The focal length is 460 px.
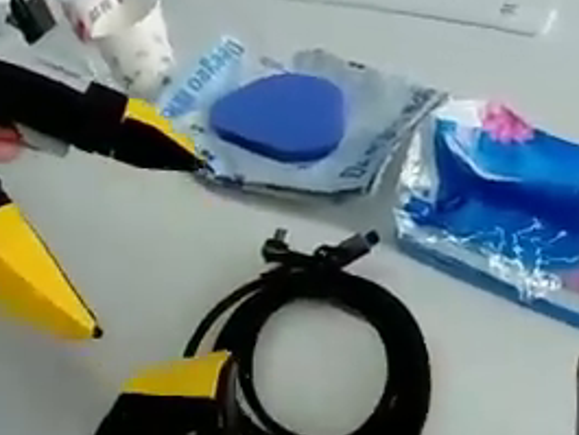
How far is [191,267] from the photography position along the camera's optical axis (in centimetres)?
25.9

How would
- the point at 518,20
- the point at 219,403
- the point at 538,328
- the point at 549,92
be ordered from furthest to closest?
the point at 518,20
the point at 549,92
the point at 538,328
the point at 219,403

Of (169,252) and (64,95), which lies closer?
(64,95)

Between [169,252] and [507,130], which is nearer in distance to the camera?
[507,130]

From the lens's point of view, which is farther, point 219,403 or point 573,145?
point 573,145

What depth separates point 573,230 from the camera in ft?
0.596

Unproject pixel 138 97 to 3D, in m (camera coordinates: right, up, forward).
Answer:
(-0.130, 0.095, 0.366)

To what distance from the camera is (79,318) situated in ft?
0.391

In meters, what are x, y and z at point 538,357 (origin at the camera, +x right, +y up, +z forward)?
(0.101, -0.063, 0.169)

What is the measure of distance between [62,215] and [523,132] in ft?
1.084

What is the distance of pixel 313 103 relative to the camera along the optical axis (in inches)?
11.70

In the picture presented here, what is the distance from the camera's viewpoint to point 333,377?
196mm

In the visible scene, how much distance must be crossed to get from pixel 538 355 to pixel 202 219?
0.200 meters

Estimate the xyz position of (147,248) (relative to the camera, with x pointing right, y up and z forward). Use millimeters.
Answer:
(-89, -21, 280)

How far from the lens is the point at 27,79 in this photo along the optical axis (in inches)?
6.95

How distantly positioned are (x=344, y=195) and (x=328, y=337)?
0.071 meters

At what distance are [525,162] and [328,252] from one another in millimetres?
114

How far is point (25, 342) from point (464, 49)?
380mm

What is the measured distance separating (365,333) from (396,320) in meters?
0.018

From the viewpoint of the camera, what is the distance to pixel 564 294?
17.4 centimetres

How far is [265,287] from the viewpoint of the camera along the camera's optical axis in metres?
0.223

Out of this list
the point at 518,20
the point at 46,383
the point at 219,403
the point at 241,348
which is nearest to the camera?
the point at 219,403

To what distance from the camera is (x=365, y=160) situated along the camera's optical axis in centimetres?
24.0
